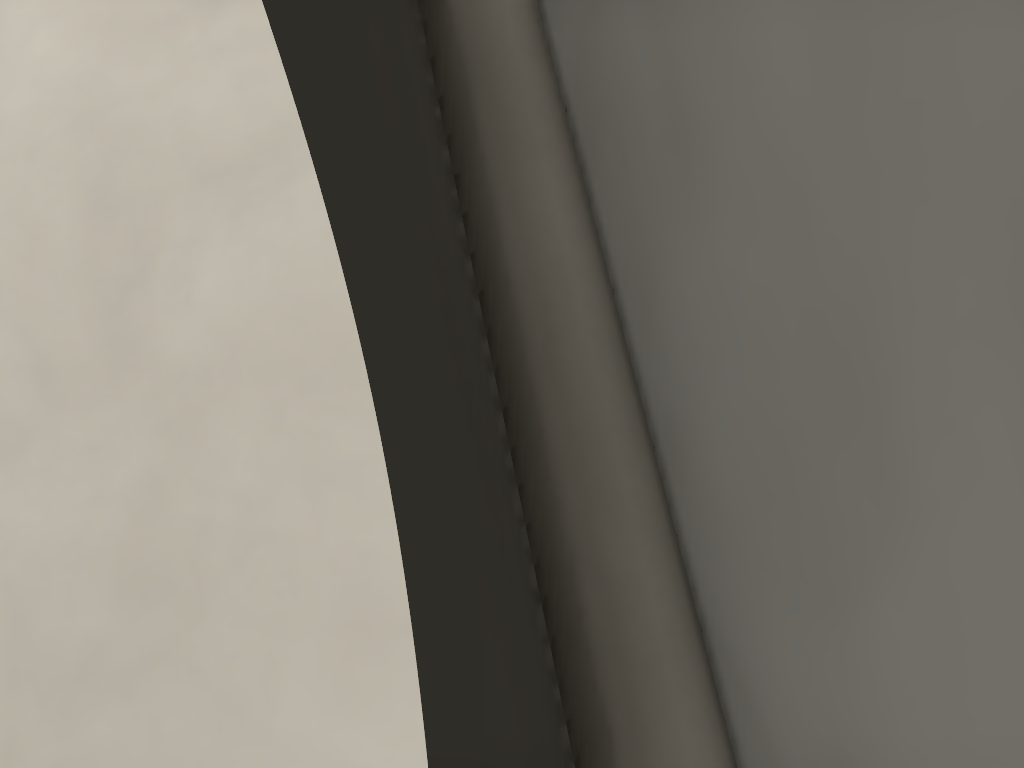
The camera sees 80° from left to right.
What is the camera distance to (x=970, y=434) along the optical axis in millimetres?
198

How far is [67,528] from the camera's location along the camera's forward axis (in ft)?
2.125

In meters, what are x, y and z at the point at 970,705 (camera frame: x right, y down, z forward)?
(0.169, 0.119, 0.225)

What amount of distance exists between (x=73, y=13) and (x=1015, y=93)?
41.05 inches

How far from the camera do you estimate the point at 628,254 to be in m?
0.587

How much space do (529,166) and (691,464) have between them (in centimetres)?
41.2

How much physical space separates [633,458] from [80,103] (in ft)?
2.657

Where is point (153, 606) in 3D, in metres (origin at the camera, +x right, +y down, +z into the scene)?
(-0.368, 0.228, 0.627)

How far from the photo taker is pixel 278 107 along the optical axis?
76.1 centimetres

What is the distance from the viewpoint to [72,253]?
2.371 ft

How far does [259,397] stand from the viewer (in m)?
0.675

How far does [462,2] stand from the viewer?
790mm

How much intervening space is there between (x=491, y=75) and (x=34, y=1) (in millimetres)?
622

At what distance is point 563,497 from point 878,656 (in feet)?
1.232

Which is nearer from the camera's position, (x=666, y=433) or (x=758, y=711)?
(x=758, y=711)

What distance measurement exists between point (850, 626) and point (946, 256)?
0.648 feet

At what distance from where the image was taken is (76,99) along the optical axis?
2.535 ft

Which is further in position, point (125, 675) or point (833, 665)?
point (125, 675)

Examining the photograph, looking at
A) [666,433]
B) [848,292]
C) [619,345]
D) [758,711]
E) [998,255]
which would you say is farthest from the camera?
[619,345]

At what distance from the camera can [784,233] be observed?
28.9 cm

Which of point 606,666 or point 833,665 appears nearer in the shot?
point 833,665

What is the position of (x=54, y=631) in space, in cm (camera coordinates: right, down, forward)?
(-46.7, 25.3, 62.4)

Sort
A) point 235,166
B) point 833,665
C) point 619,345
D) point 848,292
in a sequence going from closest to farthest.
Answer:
point 848,292
point 833,665
point 619,345
point 235,166
